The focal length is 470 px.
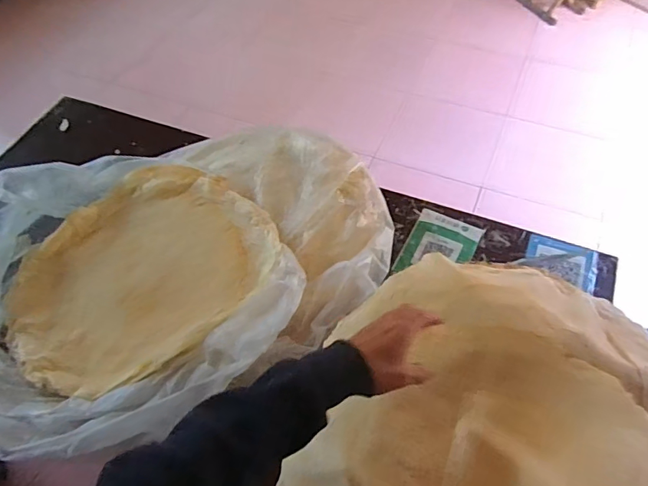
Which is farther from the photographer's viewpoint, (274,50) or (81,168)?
(274,50)

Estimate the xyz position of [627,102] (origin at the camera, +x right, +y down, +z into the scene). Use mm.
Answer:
(1467, -674, 2329)

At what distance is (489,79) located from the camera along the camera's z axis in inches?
96.19

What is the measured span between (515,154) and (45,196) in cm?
193.7

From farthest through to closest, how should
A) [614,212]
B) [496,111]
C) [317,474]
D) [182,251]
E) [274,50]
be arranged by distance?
[274,50] > [496,111] > [614,212] > [182,251] > [317,474]

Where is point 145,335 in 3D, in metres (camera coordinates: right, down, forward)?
(-0.312, 0.163, 0.814)

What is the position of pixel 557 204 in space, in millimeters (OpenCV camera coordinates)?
(1036, -165, 2105)

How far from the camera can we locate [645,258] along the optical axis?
1.909 metres

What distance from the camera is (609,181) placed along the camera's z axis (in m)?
2.089

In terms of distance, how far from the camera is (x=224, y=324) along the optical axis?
2.305 ft

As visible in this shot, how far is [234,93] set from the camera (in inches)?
107.13

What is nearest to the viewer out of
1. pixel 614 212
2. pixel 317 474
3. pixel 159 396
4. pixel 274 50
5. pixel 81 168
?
pixel 317 474

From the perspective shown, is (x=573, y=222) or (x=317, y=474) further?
(x=573, y=222)

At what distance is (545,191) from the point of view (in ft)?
7.010

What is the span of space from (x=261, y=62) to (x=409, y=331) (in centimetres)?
250.7

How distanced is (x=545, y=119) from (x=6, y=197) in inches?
86.88

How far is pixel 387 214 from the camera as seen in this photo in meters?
0.947

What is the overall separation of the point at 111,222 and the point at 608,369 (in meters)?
0.895

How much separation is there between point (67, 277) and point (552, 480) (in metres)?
0.867

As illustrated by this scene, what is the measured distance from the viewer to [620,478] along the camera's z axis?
0.385 metres

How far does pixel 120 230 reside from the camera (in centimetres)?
95.1

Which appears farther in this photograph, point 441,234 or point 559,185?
point 559,185

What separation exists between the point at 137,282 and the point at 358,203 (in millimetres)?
445
